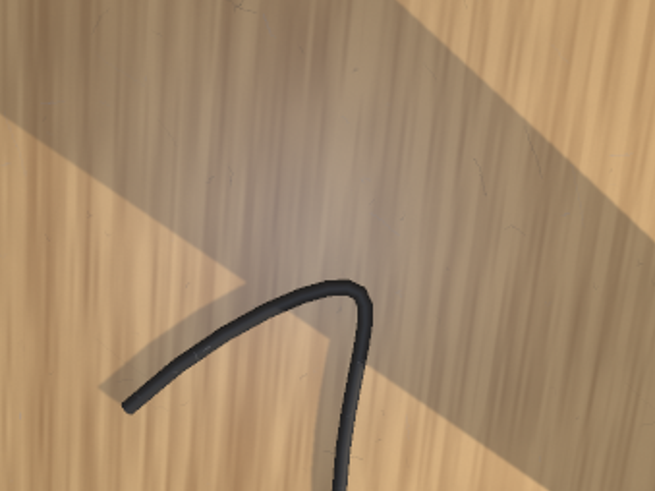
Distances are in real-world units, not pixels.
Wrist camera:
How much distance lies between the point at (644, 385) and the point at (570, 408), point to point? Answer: about 28 millimeters
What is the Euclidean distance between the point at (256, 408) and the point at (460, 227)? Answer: about 99 millimeters
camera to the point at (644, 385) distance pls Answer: about 265 millimeters
